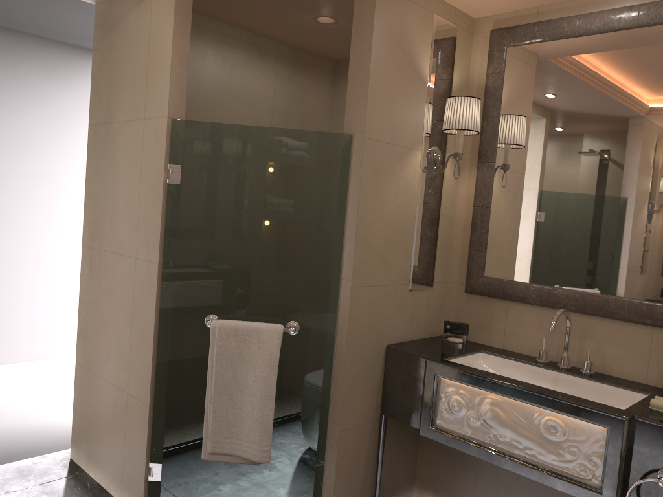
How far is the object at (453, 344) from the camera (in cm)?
275.4
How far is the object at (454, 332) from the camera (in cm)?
284.5
